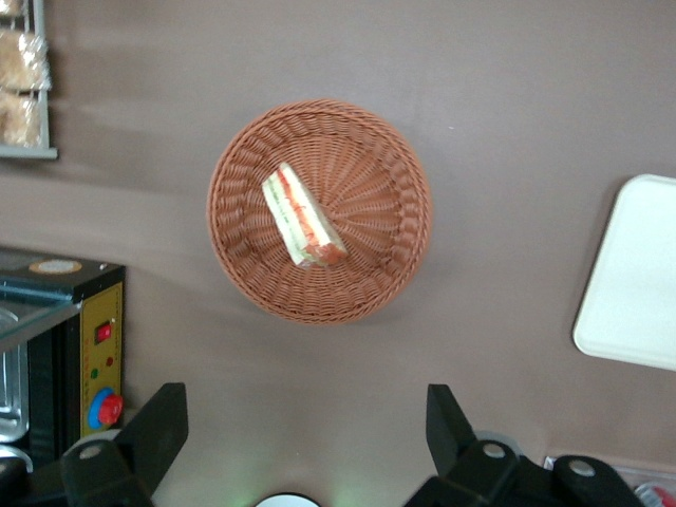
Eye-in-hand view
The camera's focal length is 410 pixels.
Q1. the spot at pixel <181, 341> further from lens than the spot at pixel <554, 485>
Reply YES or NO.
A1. YES

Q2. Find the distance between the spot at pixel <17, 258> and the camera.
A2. Maybe 56.9 cm.

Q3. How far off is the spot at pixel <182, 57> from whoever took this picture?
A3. I'd say 54.7 cm.

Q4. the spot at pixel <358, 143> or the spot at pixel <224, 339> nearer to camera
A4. Closer: the spot at pixel <358, 143>

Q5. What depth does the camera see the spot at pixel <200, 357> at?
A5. I'd estimate 64.6 cm.

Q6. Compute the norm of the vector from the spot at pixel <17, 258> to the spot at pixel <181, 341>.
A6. Approximately 25.1 cm.

